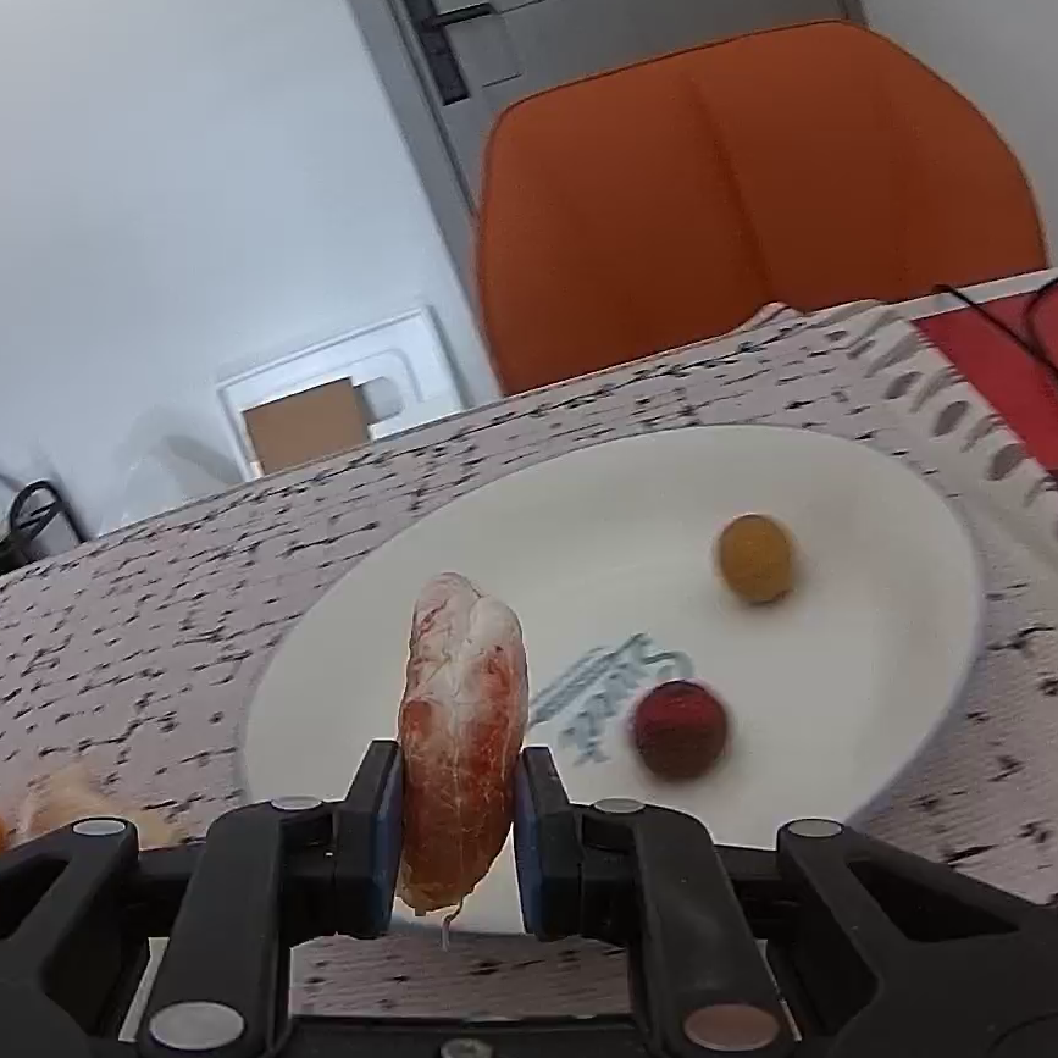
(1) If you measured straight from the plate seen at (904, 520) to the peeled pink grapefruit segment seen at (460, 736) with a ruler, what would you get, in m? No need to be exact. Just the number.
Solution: 0.17
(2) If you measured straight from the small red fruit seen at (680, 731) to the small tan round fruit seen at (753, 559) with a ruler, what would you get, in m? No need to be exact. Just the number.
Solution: 0.07
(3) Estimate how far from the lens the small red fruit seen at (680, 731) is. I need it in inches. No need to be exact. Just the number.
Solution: 8
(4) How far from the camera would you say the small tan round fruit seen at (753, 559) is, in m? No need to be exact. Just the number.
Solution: 0.26
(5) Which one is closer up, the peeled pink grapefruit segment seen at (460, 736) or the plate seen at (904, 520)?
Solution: peeled pink grapefruit segment
